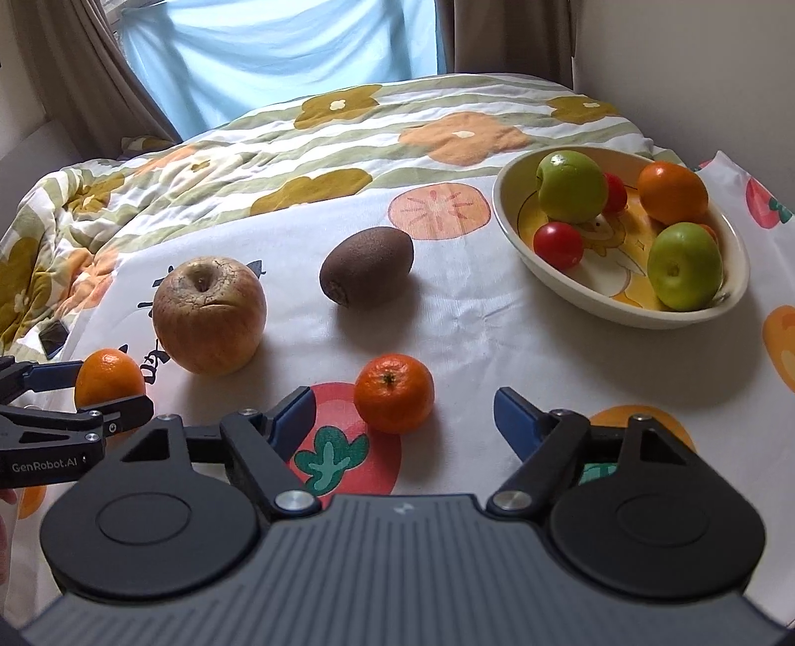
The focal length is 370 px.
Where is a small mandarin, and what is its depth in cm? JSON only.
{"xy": [394, 393], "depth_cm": 16.5}
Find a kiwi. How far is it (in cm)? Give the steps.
Position in the image: (366, 272)
Opposite edges: (323, 292), (413, 247)
Size in the image = √((413 − 323)² + (292 − 247)²) = 101 px
Physical size ≈ 6.5 cm
Distance from the camera = focal length × physical size / size in the image = 370 × 6.5 / 101 = 23.8 cm
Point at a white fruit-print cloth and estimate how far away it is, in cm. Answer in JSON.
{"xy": [472, 323], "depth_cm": 21.8}
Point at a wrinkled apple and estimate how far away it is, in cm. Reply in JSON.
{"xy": [209, 313], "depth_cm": 17.7}
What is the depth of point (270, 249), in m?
0.295
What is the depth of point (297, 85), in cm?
132.0
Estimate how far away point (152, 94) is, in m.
1.175
